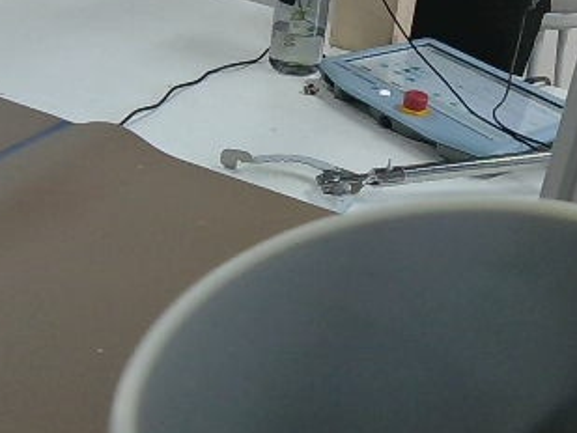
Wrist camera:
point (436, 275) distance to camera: 149 millimeters.
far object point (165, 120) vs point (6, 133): Point (165, 120).
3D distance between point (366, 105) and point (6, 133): 458 millimeters.
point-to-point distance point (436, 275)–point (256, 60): 1026 millimeters.
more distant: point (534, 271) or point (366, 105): Point (366, 105).
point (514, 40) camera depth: 1502 millimeters.
